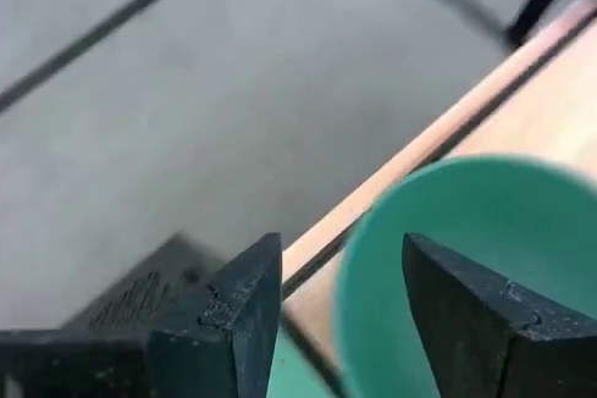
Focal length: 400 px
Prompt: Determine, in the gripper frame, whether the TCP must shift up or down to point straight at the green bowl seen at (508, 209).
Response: Down.

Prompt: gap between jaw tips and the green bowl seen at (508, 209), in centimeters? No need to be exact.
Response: Approx. 14 centimetres.

